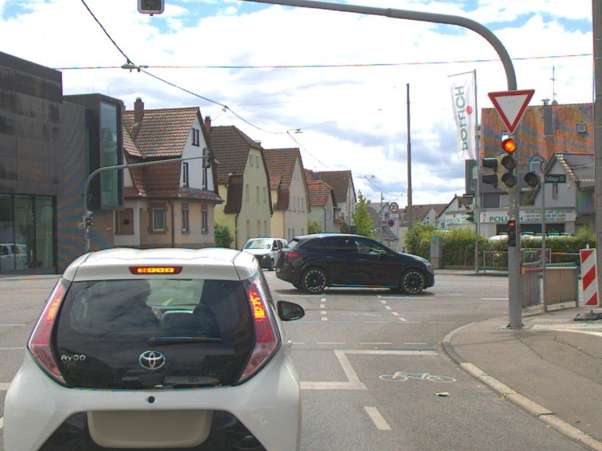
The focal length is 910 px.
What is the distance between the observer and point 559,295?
72.0ft

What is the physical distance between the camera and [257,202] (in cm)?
7998

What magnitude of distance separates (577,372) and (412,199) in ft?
157

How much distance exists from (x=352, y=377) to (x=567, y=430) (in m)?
3.24

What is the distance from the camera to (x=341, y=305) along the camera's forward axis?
75.3ft

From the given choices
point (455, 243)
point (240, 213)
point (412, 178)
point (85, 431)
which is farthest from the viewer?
point (240, 213)

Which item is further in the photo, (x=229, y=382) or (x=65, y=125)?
(x=65, y=125)

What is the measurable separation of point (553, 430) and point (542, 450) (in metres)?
0.77

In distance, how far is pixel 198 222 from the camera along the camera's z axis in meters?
65.9

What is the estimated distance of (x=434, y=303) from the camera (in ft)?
79.2

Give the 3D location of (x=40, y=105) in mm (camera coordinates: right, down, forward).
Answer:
(-12920, -5665, 45278)

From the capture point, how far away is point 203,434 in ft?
15.3

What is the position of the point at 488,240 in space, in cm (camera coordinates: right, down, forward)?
(951, 74, 4653)

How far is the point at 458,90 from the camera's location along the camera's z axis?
54596 millimetres

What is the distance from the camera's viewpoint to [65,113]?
48.5 meters

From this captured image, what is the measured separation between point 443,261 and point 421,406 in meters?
40.3

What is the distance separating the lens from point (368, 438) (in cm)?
719

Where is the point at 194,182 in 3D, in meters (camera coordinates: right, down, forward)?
(-7.56, -2.93, 65.16)

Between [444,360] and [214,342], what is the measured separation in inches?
306

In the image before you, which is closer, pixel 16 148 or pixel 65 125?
pixel 16 148

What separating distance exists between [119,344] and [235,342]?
0.61 m

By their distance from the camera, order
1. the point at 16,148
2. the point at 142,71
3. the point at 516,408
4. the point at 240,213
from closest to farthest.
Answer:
the point at 516,408
the point at 142,71
the point at 16,148
the point at 240,213

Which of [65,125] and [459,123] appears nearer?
[65,125]
